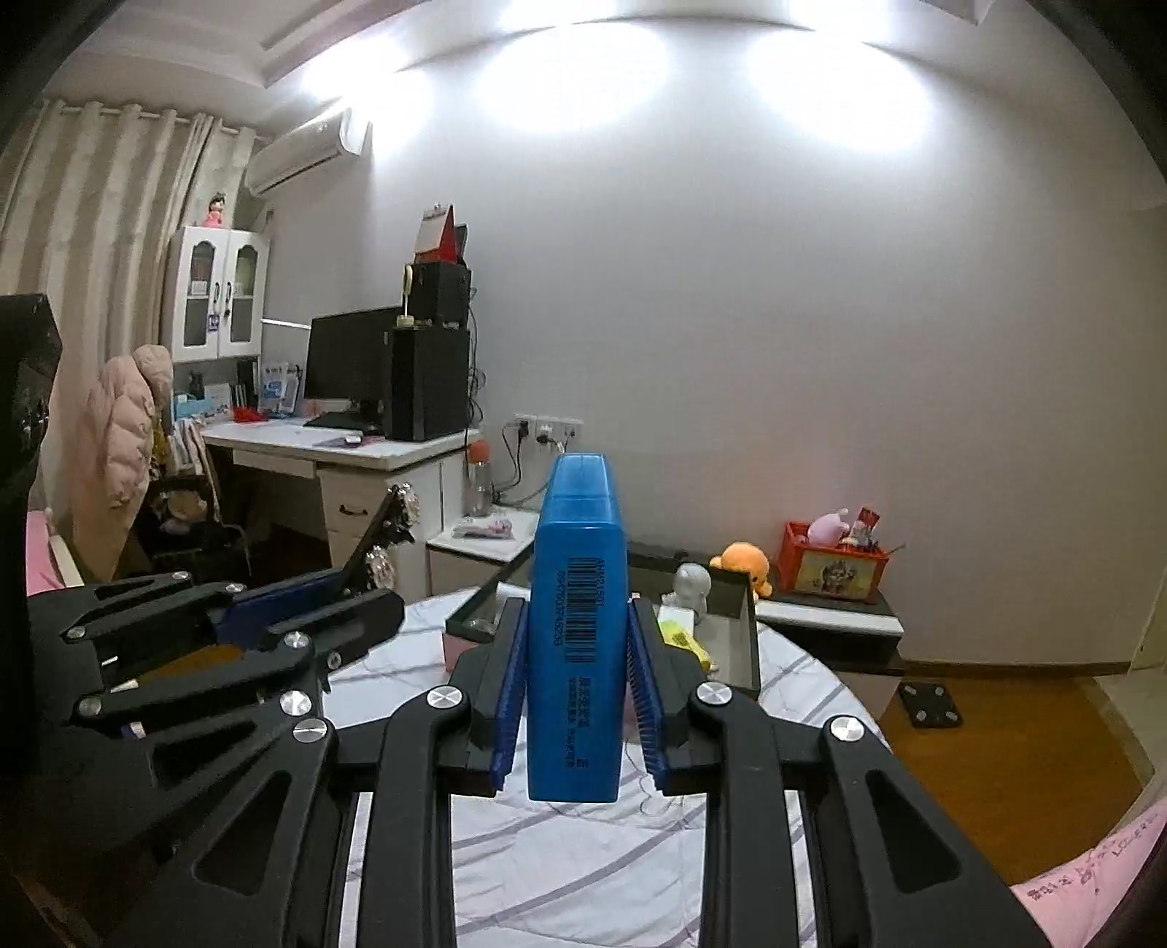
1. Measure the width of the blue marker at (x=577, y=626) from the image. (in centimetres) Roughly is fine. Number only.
2
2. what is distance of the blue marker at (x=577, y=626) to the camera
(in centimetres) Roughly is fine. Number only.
10
